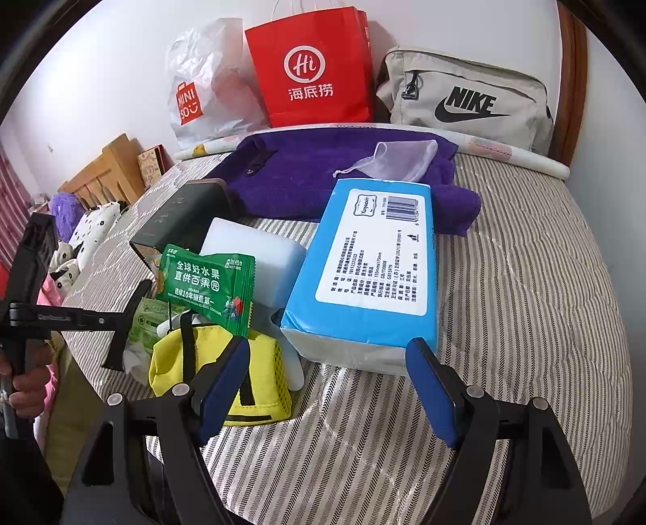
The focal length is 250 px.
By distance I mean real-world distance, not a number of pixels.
- measured distance point [507, 332] to point [309, 421]: 17.4 cm
- point [353, 356] / point [395, 422] distance: 6.1 cm
- spatial distance point [174, 216] to point [365, 161]: 26.6 cm
